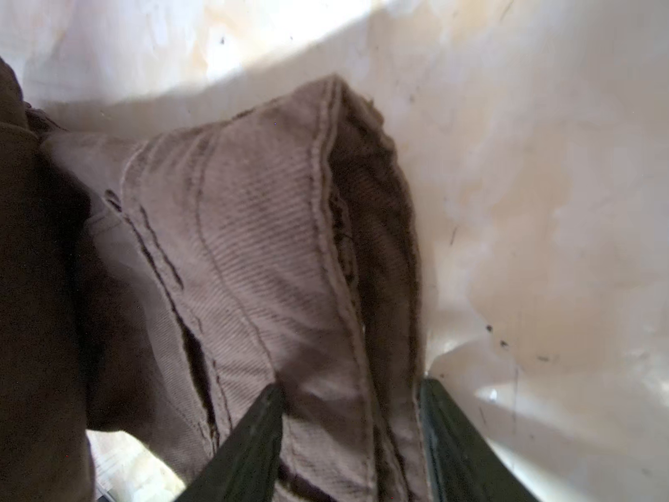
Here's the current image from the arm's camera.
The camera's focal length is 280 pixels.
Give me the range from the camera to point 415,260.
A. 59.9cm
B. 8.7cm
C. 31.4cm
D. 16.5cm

B

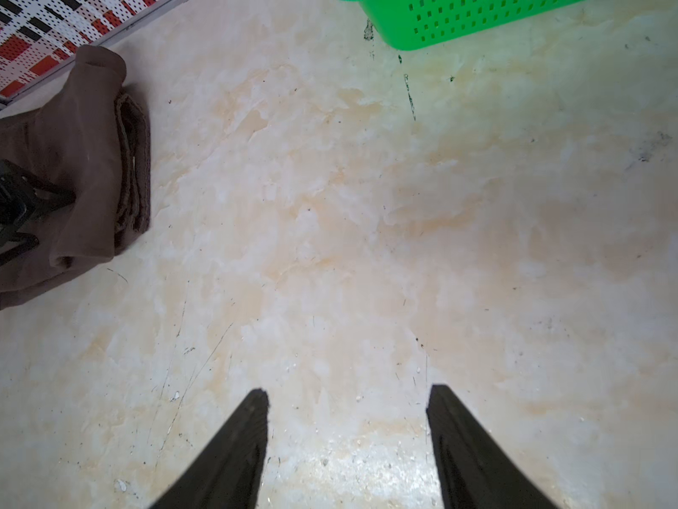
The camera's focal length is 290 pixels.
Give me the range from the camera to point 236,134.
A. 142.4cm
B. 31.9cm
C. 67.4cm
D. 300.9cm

B

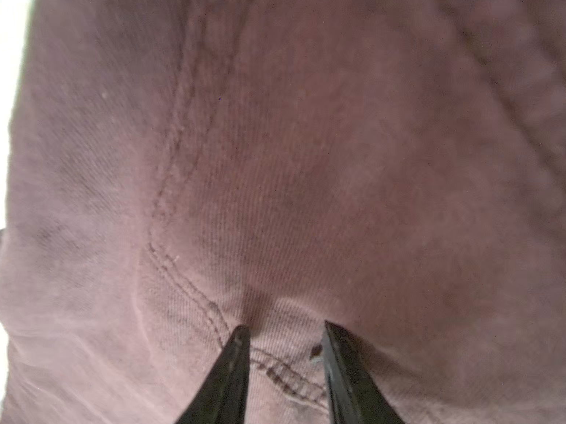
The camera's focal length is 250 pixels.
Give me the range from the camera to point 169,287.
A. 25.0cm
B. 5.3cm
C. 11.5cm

C

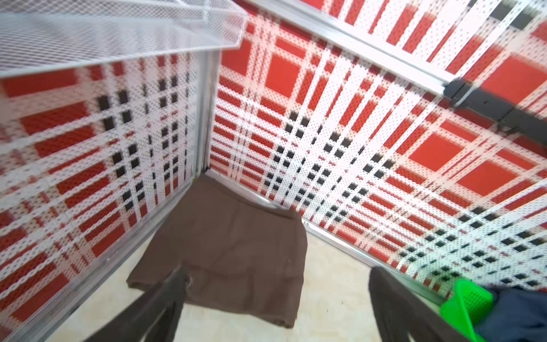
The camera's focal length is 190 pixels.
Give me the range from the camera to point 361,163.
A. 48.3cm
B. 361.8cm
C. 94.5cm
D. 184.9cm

A

